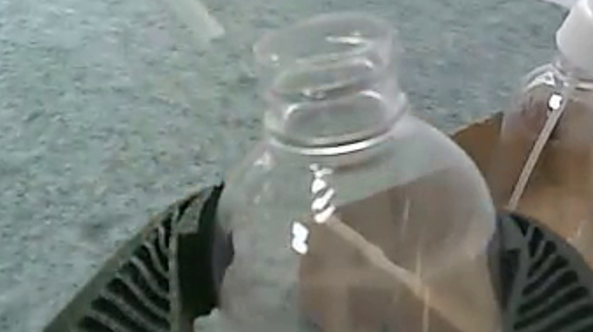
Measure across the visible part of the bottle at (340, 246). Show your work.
Actual size ≈ 3.9 cm
Edge pixels: (224, 246), (490, 246)
Apparent size = 490 − 224 = 266 px
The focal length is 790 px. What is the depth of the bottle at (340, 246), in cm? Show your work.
Depth = focal length × actual size / apparent size = 790 × 3.9 / 266 = 11.6 cm
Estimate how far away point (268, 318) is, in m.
0.116
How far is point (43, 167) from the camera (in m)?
0.343
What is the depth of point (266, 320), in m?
0.116
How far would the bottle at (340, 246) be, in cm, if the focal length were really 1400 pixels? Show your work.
Depth = focal length × actual size / apparent size = 1400 × 3.9 / 266 = 20.5 cm
